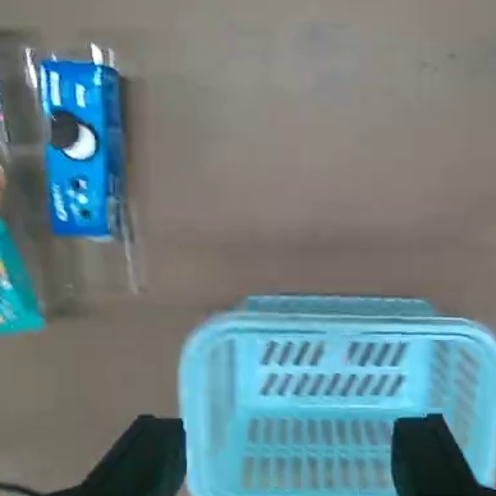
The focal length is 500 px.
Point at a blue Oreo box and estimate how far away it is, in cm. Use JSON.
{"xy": [79, 91], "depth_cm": 48.8}
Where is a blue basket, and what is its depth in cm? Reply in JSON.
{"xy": [295, 385], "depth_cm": 67.8}
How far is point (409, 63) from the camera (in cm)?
57.0
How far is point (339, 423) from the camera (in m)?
0.670
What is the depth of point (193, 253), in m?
0.622
